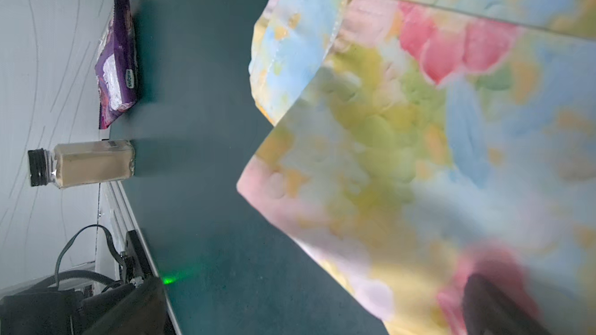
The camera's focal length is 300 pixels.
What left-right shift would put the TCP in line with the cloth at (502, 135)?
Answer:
Just about 0.061 m right.
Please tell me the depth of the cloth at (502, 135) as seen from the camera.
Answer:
Somewhere near 0.093 m.
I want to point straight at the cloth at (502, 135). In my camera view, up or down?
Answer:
Up, in its own frame.
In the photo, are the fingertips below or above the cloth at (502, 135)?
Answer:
The fingertips appear below the cloth at (502, 135) in the photo.
